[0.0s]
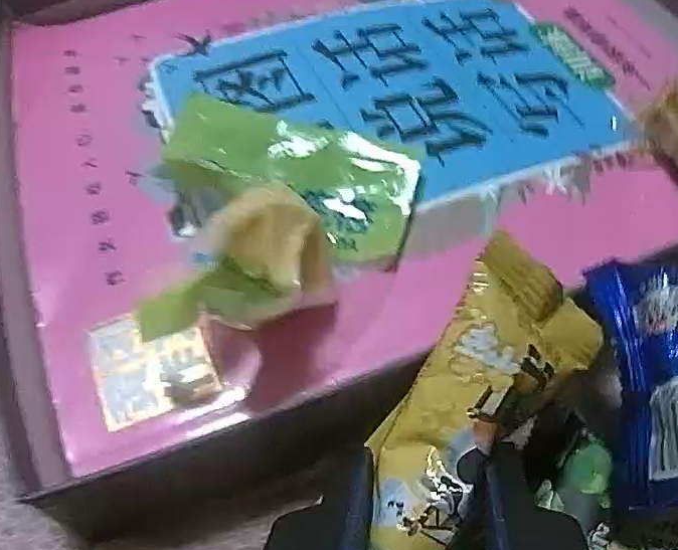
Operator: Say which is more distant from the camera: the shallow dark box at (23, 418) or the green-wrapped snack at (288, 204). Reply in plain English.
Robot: The more distant is the green-wrapped snack.
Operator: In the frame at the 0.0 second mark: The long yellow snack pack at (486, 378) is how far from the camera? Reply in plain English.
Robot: It's 0.117 m away.
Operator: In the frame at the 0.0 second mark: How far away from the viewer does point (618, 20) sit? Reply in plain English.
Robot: The camera is 0.264 m from point (618, 20).
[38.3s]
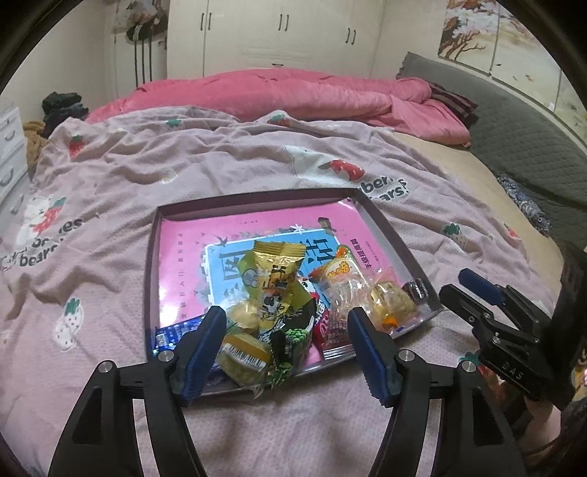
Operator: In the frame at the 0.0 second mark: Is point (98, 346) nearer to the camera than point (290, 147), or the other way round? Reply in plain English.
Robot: Pretty sure it's point (98, 346).
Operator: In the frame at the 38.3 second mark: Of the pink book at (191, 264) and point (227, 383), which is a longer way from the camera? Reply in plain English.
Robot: My answer is the pink book at (191, 264).
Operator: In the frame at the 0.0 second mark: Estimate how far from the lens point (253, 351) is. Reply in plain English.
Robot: Depth: 0.164 m.
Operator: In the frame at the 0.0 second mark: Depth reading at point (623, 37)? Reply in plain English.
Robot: About 0.256 m.
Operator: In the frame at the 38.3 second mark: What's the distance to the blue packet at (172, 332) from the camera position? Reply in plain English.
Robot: That's 0.161 m.
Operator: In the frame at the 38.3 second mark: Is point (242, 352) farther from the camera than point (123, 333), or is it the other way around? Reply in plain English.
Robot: Point (123, 333) is farther.
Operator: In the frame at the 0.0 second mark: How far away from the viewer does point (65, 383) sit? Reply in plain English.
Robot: Looks like 0.156 m.
